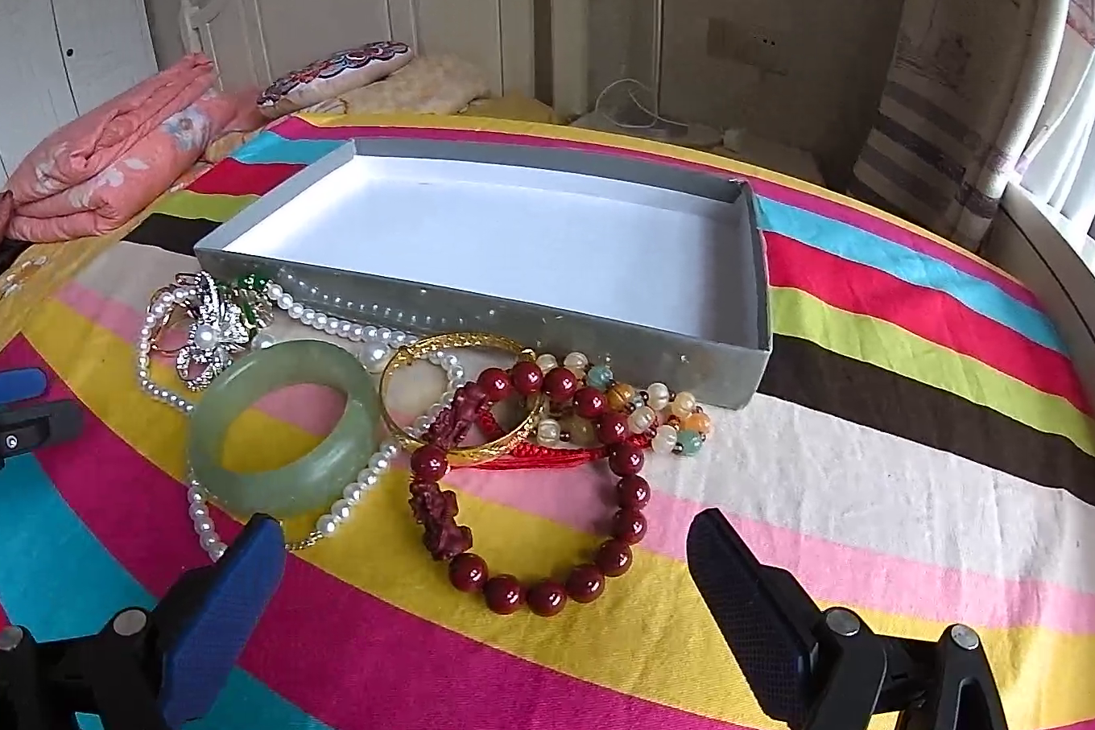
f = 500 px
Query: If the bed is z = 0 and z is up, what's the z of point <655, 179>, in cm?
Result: 2.0 centimetres
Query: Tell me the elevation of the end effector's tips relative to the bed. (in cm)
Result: 2.5 centimetres
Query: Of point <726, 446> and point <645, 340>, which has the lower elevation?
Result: point <726, 446>
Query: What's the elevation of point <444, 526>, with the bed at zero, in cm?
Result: 1.6 centimetres
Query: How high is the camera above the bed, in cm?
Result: 14.4 centimetres
